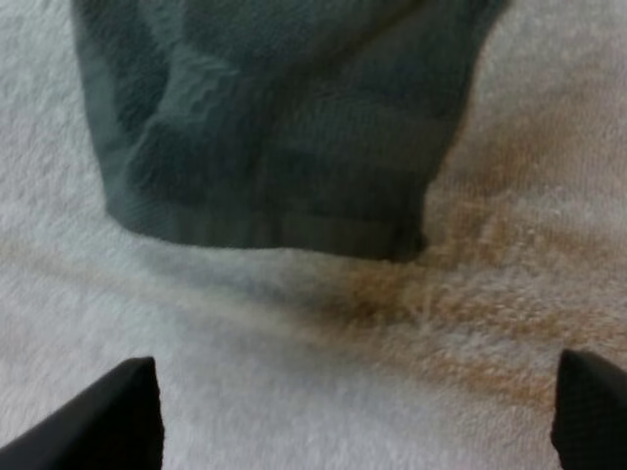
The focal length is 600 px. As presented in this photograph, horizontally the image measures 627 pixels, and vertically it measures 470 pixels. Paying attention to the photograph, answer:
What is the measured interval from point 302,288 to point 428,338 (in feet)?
0.215

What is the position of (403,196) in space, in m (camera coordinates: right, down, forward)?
(0.039, -0.022, 0.281)

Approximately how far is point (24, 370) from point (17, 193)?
90mm

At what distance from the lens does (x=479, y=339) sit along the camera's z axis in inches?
11.22

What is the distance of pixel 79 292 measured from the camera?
0.993 ft

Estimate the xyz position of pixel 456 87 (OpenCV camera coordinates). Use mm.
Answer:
(61, -70, 270)

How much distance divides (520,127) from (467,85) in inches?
1.29

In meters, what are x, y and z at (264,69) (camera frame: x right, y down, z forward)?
(-0.023, -0.071, 0.241)

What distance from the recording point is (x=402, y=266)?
28.8 cm

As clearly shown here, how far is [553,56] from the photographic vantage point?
0.935 ft

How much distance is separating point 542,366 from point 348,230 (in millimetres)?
112

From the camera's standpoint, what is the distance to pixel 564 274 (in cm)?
28.2

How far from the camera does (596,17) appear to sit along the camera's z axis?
11.16 inches

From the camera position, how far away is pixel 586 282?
0.281 m

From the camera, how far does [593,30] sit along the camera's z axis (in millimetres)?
284

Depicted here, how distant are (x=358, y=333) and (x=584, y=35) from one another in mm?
178

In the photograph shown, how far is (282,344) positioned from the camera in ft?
0.963

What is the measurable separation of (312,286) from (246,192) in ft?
0.226
